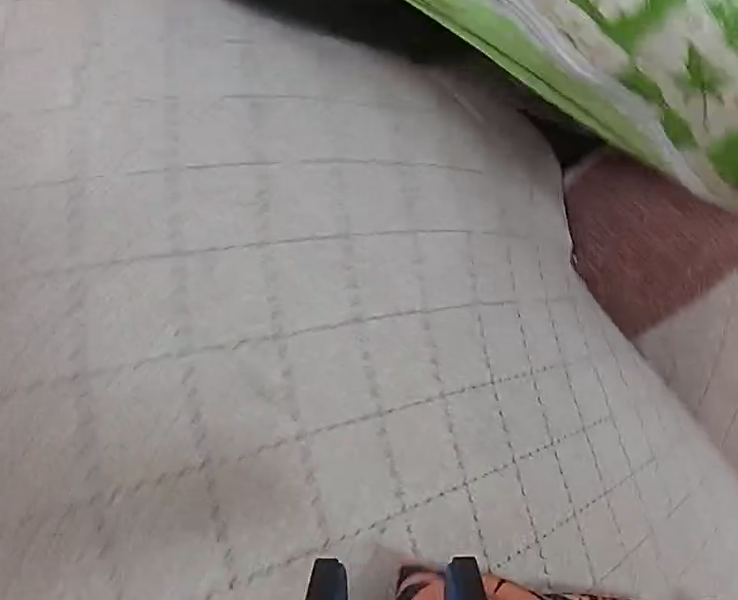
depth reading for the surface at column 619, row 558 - 0.226 metres
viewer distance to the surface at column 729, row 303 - 0.350 metres
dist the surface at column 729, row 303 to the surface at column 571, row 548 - 0.243 metres
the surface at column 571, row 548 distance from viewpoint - 0.209 metres
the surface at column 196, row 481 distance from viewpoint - 0.136 metres
